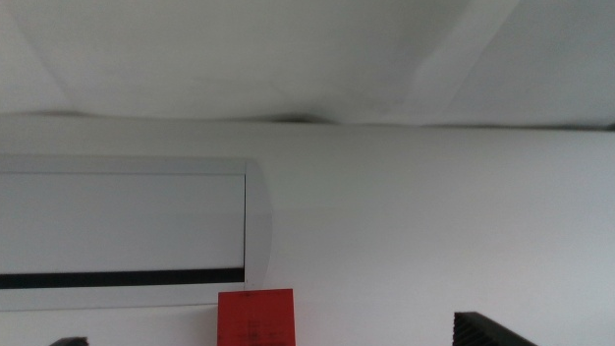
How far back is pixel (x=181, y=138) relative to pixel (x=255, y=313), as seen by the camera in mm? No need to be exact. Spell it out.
Ninety-one millimetres.
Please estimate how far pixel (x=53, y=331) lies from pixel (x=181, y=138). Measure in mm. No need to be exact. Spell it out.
One hundred seventy-four millimetres.
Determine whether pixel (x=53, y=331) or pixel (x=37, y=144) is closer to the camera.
Pixel (x=53, y=331).
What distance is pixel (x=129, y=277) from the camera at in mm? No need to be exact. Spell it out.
Three hundred thirty-six millimetres.
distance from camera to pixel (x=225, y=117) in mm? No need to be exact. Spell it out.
Three hundred eighty-six millimetres.
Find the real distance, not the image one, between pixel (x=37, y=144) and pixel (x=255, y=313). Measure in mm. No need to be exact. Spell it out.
Two hundred thirty-eight millimetres.
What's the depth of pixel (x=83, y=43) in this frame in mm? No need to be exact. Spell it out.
Two hundred seventy-seven millimetres.
